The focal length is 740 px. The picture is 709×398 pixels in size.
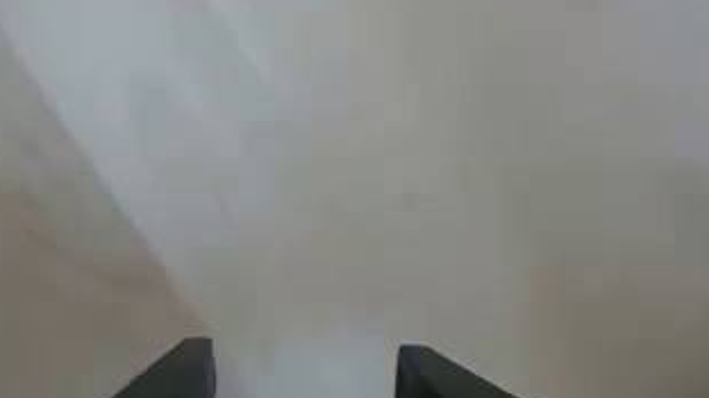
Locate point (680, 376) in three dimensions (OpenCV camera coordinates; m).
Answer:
(0.102, 0.057, 0.247)

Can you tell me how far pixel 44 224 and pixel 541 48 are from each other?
0.147 m

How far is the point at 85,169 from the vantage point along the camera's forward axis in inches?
6.54

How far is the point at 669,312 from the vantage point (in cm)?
24.5

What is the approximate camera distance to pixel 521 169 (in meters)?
0.220

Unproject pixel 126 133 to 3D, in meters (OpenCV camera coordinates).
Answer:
(-0.055, -0.016, 0.171)

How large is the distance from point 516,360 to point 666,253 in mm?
63

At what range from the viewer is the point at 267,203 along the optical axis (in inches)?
7.34

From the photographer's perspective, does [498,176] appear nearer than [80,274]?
No

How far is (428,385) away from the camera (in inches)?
3.61

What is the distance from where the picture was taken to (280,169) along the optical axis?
7.40 inches

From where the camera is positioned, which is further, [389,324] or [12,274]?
[389,324]

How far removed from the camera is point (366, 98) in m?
0.199

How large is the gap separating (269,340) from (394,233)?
45 millimetres

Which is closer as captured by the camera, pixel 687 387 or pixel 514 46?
pixel 514 46

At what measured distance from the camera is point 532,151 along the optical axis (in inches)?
8.75

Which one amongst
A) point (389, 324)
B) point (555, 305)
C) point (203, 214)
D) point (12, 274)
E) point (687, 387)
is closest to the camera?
point (12, 274)

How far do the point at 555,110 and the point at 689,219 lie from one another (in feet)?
0.201

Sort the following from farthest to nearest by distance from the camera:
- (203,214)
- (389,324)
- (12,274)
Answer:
(389,324) → (203,214) → (12,274)

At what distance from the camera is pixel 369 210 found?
199 millimetres

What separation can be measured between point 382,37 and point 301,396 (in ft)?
0.319

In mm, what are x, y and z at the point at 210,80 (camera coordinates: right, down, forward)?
(-36, -29, 180)

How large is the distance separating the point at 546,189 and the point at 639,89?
45mm
